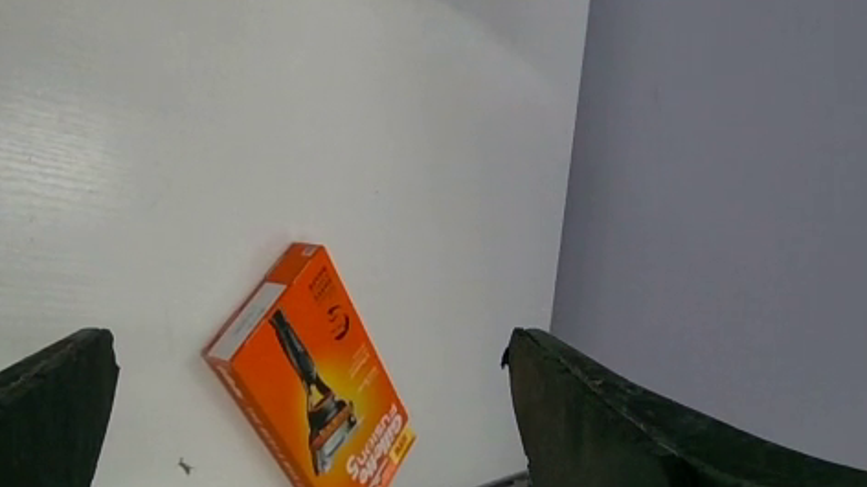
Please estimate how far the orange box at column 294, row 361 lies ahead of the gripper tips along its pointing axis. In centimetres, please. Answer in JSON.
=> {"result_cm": 14.4}
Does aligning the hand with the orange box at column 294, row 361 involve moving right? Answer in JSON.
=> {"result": false}
